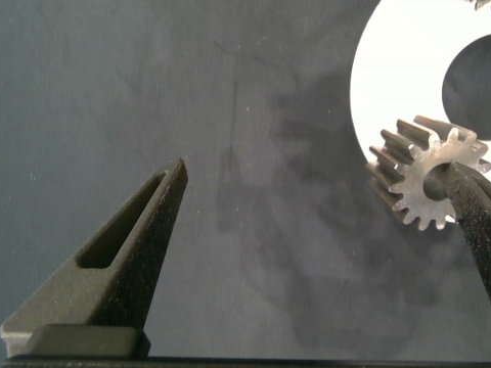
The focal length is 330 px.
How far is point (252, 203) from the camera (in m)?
0.193
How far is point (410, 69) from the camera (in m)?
0.159
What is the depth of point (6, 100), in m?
0.193
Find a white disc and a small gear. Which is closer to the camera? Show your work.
White disc: pixel (420, 31), depth ≈ 15.3 cm
Small gear: pixel (429, 143), depth ≈ 12.0 cm
Comparison: 12.0 < 15.3
Closer: small gear
